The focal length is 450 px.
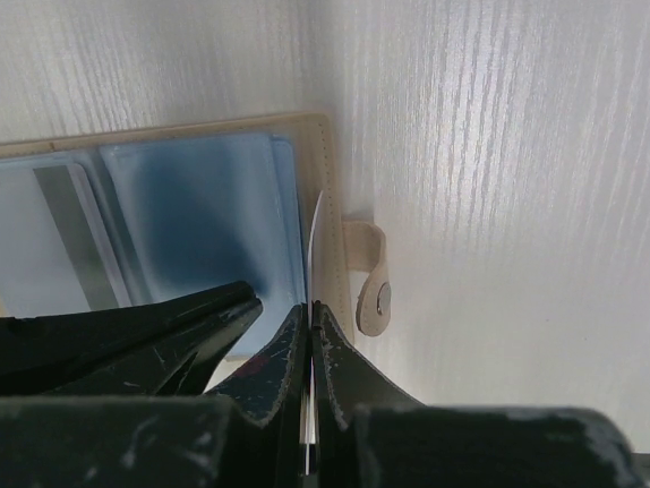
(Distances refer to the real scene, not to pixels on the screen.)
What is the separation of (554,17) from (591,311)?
110 millimetres

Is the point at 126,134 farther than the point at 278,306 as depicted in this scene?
No

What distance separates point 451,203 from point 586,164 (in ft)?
0.151

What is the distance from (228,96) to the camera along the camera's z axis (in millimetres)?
150

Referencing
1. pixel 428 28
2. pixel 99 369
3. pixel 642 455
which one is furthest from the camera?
pixel 642 455

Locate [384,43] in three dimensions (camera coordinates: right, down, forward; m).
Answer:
(0.019, -0.063, 0.139)

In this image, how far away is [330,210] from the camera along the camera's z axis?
163mm

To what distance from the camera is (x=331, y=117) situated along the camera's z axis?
150 millimetres

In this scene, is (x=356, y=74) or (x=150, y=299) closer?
(x=356, y=74)

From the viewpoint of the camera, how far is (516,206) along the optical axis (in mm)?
159

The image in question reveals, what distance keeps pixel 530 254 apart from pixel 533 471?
0.150m

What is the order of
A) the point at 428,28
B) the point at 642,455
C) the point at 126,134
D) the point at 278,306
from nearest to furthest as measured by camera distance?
the point at 428,28 → the point at 126,134 → the point at 278,306 → the point at 642,455

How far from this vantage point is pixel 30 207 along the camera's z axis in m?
0.168

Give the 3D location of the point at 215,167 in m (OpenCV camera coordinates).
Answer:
(-0.038, -0.027, 0.156)

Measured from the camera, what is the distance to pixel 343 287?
17.7 cm

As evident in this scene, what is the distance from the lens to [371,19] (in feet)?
0.448

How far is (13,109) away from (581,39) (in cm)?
19.1

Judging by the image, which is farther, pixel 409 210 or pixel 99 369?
pixel 409 210

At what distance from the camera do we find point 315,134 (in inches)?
5.99

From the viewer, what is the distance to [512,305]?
0.579 feet

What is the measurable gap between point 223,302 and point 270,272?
0.023 meters

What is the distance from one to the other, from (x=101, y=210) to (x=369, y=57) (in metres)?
0.112

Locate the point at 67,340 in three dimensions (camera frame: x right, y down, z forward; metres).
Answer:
(-0.067, 0.025, 0.114)
